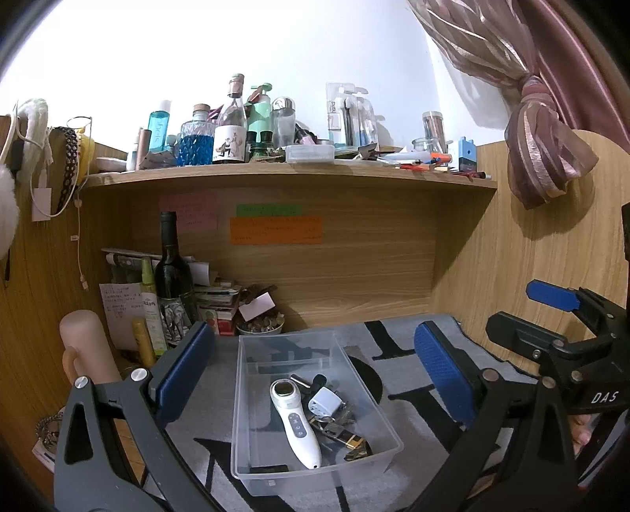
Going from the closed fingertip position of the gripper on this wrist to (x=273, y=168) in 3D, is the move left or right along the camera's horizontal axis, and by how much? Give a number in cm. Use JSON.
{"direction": "left", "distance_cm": 5.6}

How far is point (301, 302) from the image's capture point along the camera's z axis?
0.576 m

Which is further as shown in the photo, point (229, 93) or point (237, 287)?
point (237, 287)

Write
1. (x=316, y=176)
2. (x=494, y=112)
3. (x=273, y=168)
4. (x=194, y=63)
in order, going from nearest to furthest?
(x=273, y=168) < (x=316, y=176) < (x=494, y=112) < (x=194, y=63)

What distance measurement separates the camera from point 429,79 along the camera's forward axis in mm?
536

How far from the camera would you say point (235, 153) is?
322 millimetres

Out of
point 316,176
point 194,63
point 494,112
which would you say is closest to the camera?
point 316,176

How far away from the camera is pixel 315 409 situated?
0.283m

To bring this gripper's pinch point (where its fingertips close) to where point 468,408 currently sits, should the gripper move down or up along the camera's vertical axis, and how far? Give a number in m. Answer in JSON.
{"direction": "down", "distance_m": 0.017}

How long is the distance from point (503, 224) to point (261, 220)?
1.681ft

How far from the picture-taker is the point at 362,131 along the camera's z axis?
1.603ft

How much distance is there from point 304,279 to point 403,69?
66.3 centimetres

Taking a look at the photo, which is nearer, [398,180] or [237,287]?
[398,180]

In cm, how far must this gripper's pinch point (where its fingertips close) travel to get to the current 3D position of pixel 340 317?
48.9

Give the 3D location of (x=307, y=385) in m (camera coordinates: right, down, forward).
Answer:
(-0.012, 0.201, 0.335)

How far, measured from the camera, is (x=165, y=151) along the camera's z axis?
0.993 ft

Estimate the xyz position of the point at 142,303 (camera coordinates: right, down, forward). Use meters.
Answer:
(-0.327, 0.091, 0.369)

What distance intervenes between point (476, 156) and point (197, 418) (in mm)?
710

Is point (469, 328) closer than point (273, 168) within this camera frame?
No

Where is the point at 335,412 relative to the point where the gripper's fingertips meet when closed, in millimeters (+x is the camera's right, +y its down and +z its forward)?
(27, 176, 145)

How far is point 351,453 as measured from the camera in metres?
0.219

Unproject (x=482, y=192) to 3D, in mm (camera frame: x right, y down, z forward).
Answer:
(358, -134, 417)

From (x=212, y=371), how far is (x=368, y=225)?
46.3 centimetres

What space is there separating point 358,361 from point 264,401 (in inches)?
7.67

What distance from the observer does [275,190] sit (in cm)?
51.9

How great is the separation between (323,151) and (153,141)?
12.84 inches

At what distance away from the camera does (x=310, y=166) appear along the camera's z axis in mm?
311
